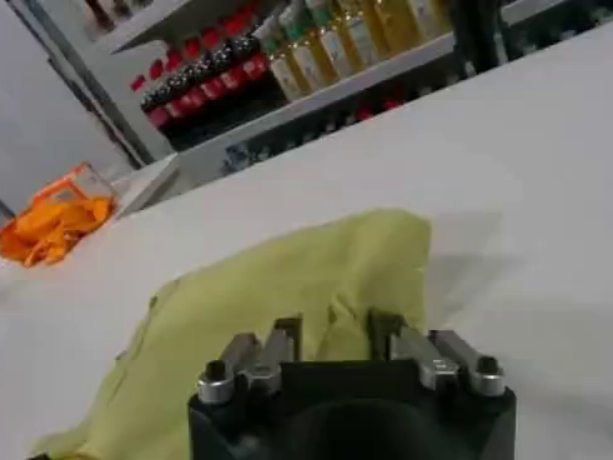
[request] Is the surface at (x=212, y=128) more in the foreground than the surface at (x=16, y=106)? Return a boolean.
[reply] true
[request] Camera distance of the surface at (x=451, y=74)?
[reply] 1079 mm
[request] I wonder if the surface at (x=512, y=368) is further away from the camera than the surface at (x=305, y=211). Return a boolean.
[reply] false
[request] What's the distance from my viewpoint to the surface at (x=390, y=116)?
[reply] 502 mm
